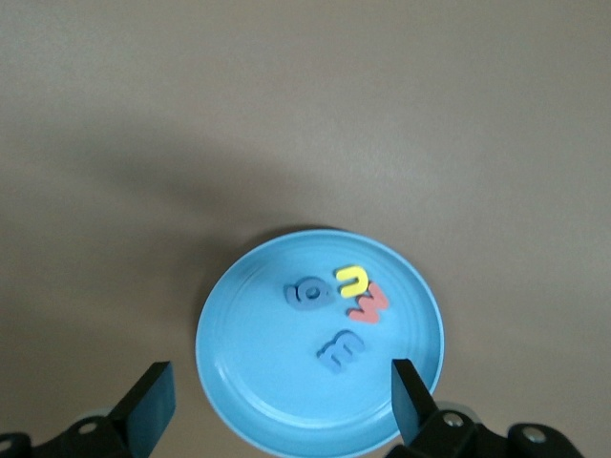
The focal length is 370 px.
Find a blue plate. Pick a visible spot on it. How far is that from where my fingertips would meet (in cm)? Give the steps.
Where the fingertips would meet: pixel (283, 365), depth ≈ 16.4 cm
Blue plate: pixel (293, 355), depth ≈ 31.1 cm
Forward = object depth - fingertip depth = 31.1 - 16.4 = 14.7 cm
Right of the fingertips ≈ -0.1 cm
Down from the fingertips ≈ 4.6 cm
Straight-line distance = √(forward² + right² + down²) = √(14.7² + (-0.1)² + 4.6²) = 15.4 cm
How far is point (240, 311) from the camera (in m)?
0.301
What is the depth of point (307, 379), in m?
0.314
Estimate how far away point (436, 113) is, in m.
0.289
